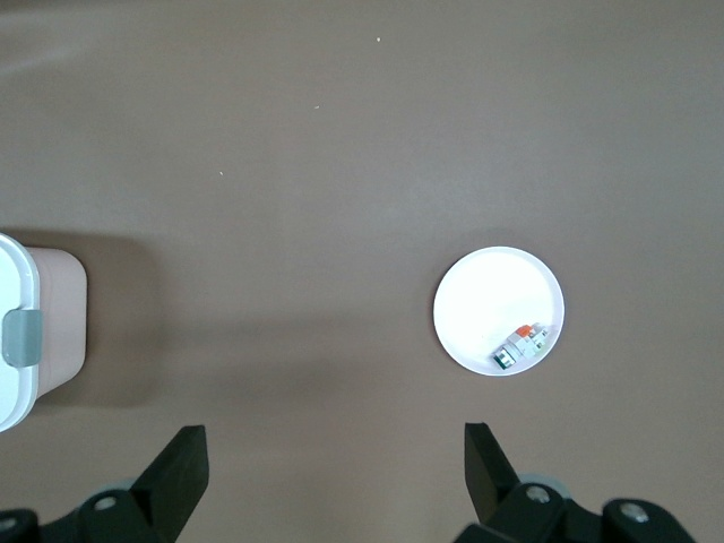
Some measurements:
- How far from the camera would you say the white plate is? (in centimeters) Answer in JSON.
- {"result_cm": 63.1}
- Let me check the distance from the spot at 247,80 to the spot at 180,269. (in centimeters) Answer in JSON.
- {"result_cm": 29.1}
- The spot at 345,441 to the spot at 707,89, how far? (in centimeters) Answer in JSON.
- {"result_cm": 72.4}
